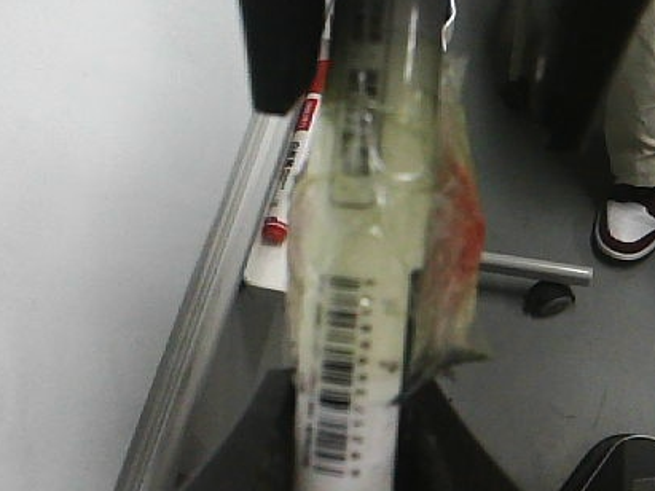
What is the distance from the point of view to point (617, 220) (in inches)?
46.67

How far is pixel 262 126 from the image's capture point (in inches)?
13.49

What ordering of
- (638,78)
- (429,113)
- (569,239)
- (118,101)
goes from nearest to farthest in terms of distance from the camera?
(429,113), (118,101), (638,78), (569,239)

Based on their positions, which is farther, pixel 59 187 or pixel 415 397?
pixel 59 187

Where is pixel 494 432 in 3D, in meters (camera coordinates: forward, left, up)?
(1.105, -0.233, -0.259)

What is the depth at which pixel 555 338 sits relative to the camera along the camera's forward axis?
1.16 metres

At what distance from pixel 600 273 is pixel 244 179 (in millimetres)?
980

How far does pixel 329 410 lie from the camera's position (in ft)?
0.31

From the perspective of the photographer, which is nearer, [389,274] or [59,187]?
[389,274]

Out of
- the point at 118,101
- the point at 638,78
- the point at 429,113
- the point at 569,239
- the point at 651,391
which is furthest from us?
the point at 569,239

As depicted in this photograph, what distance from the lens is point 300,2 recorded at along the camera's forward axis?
0.297 ft

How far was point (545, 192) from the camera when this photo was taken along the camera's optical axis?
1263mm

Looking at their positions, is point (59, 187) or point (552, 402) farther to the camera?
point (552, 402)

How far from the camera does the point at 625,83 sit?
1.04 m

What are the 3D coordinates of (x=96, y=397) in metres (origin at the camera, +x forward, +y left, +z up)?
(0.271, 0.078, -0.051)

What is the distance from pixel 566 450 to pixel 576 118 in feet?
3.52

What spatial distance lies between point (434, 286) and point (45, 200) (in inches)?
7.83

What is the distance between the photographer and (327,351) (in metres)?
0.10

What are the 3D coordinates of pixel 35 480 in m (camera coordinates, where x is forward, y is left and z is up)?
(0.253, 0.090, -0.073)

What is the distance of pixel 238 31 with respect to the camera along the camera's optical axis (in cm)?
34.1
